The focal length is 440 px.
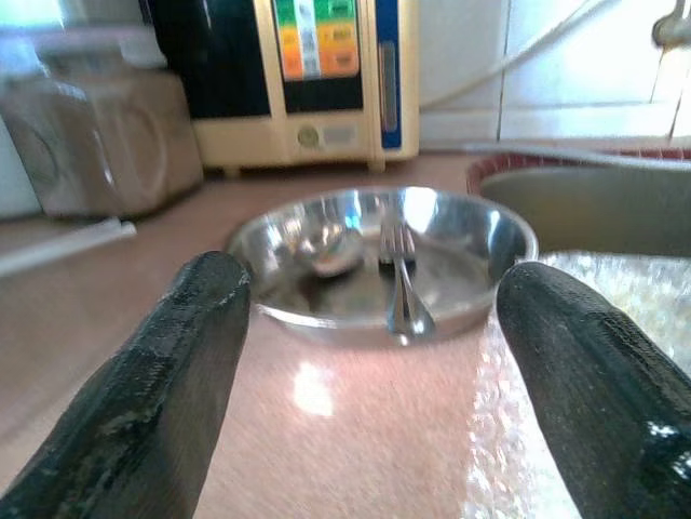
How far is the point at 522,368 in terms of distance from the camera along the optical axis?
9.3cm

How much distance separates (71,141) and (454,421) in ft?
1.101

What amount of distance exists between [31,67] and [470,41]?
428mm

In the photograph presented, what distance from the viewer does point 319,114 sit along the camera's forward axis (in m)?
0.394

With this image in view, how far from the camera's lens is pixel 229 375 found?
87mm

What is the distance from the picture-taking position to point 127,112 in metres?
0.331

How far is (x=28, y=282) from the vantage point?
28.3 centimetres

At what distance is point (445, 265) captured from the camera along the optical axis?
0.258 m

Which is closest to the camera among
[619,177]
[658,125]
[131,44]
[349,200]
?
[349,200]

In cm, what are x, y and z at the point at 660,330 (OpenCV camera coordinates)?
(10.7, 2.5, 14.5)

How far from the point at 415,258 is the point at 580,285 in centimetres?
18.6

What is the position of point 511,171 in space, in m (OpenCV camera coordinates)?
(0.176, -0.091, 0.457)

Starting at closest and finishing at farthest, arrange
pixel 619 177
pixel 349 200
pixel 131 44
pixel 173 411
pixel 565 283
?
pixel 173 411, pixel 565 283, pixel 349 200, pixel 131 44, pixel 619 177

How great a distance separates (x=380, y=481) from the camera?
5.46 inches

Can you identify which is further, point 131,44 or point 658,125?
point 658,125

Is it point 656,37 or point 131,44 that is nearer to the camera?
point 131,44

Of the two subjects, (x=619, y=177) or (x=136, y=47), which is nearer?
(x=136, y=47)

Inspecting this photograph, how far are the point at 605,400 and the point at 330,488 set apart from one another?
10.1cm

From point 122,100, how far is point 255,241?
0.176 metres

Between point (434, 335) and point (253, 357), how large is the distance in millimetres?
83

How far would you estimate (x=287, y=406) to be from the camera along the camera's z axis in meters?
0.171

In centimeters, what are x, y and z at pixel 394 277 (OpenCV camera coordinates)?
(3.0, 1.2, 26.2)

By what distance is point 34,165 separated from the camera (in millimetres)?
348
